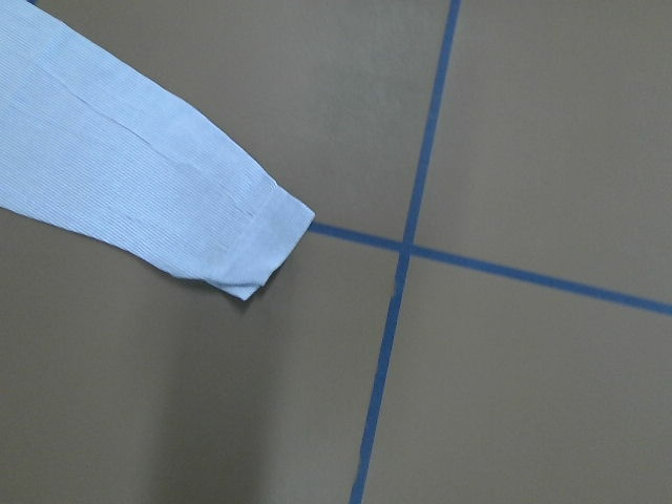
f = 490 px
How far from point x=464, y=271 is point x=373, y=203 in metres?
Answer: ~0.104 m.
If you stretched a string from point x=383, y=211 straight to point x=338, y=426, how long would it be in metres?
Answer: ~0.195 m.
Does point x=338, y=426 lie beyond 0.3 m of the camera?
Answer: Yes.
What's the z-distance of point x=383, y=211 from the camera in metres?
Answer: ~0.449 m.
